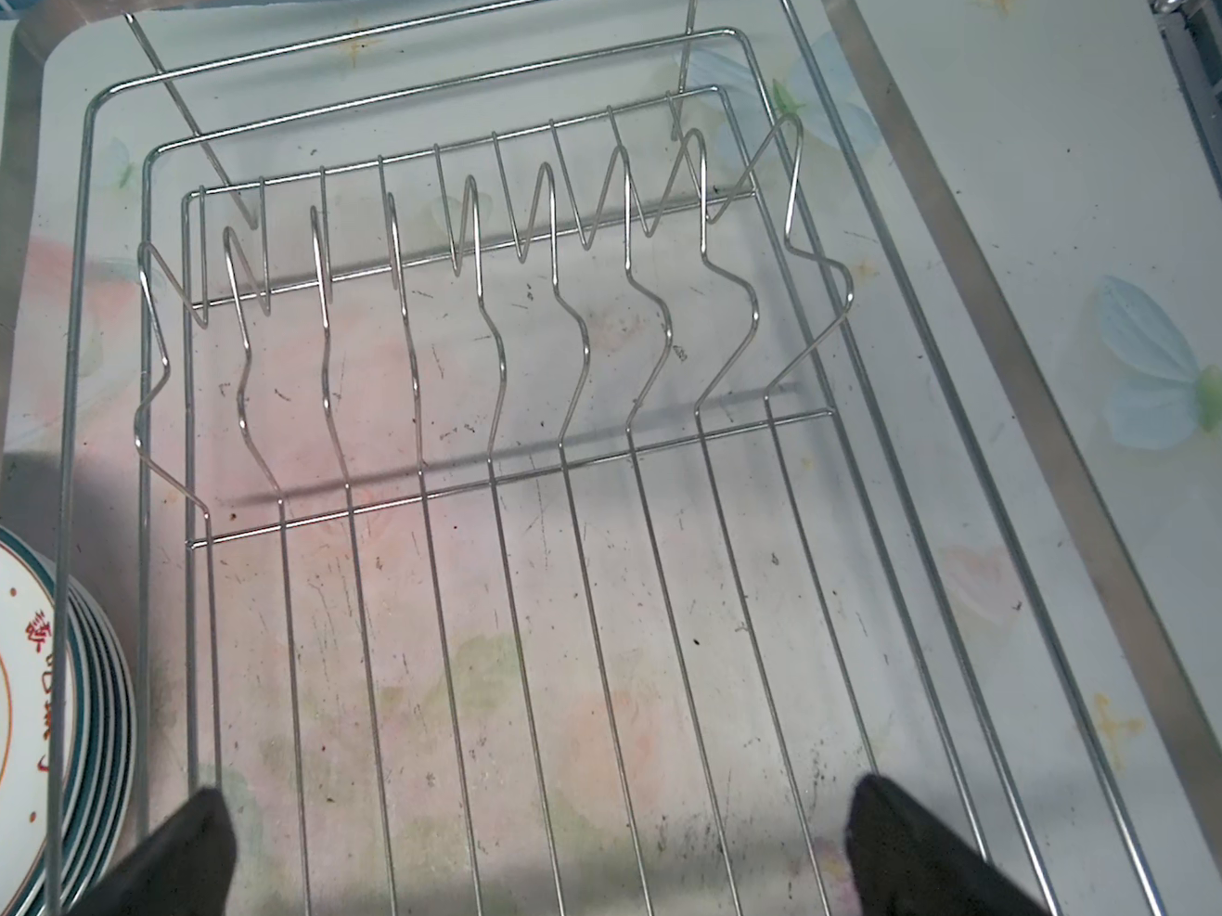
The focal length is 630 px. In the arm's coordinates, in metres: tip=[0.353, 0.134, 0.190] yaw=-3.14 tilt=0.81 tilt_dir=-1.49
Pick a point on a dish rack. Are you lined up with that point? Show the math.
Dish rack: pixel (540, 587)
Spot straight below the gripper: (559, 738)
Offset right in the picture ≈ -0.007 m
Offset up in the picture ≈ 0.058 m
Picture right, in the arm's axes = (cos(yaw), sin(yaw)) = (cos(-3.14), sin(-3.14)) = (-1.000, -0.002)
Picture up, in the arm's axes = (-sin(yaw), cos(yaw)) = (0.002, -1.000)
Move = offset right × picture right + offset up × picture up = -0.007 × (-1.000, -0.002) + 0.058 × (0.002, -1.000) = (0.007, -0.058) m
Target = tip + move = (0.353, 0.134) + (0.007, -0.058) = (0.360, 0.076) m
Distance to move = √(0.007² + (-0.058)²) = 0.058 m
Lined up (within 0.02 m)? 0.058 ≥ 0.02, so no
